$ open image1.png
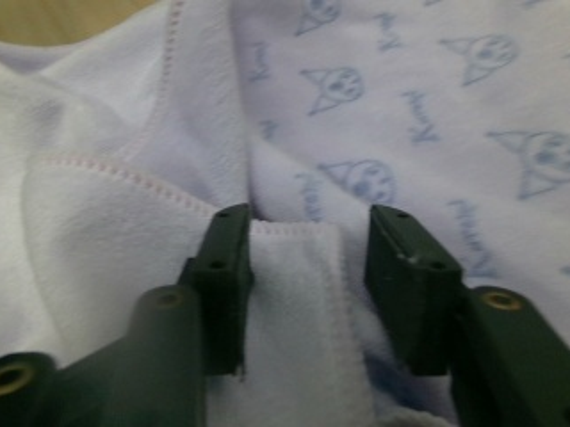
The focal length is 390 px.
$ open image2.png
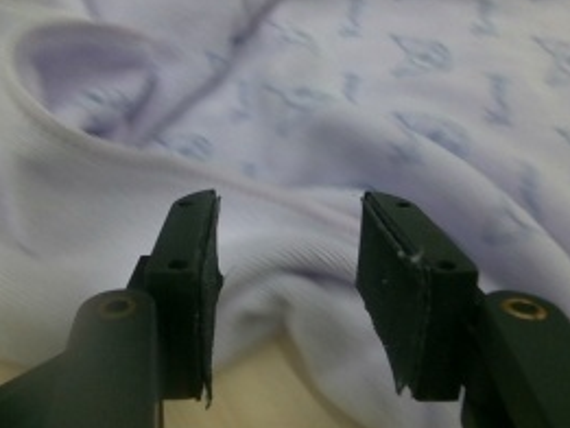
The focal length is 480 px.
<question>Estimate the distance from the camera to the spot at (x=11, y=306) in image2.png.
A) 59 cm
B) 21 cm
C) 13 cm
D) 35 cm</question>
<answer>C)</answer>
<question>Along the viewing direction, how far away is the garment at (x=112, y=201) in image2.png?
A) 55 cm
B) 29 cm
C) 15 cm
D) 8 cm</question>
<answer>C)</answer>
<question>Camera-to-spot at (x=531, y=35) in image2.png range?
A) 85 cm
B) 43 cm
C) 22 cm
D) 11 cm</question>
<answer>C)</answer>
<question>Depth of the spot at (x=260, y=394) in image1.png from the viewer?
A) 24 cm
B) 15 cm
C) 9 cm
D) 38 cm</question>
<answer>C)</answer>
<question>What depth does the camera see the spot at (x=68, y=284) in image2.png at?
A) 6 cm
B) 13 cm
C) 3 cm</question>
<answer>B)</answer>
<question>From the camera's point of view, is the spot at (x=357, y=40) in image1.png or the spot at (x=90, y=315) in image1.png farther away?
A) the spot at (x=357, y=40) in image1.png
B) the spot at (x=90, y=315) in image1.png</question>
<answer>A)</answer>
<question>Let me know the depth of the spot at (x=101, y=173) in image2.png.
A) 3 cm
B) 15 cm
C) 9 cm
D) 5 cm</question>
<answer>B)</answer>
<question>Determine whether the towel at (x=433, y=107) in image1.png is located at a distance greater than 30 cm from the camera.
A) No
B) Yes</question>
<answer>A)</answer>
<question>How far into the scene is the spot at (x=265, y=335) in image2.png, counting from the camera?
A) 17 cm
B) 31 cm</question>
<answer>A)</answer>
